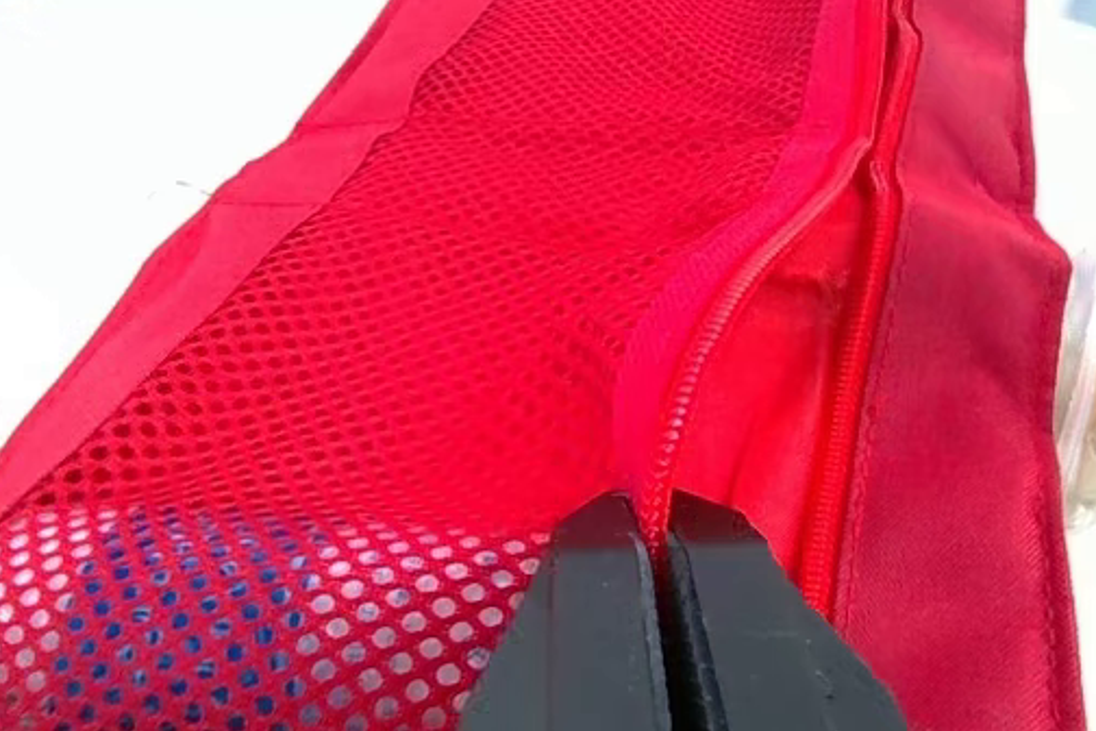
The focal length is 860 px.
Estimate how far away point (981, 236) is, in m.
0.161
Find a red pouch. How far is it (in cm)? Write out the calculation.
Pixel: (407, 240)
Endpoints: (11, 435), (1051, 435)
Size in the image = 1051 - 11 = 1040 px
Real size ≈ 18.2 cm
Depth = focal length * real size / size in the image = 860 * 18.2 / 1040 = 15.1 cm
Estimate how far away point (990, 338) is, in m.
0.150
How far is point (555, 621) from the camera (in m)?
0.068
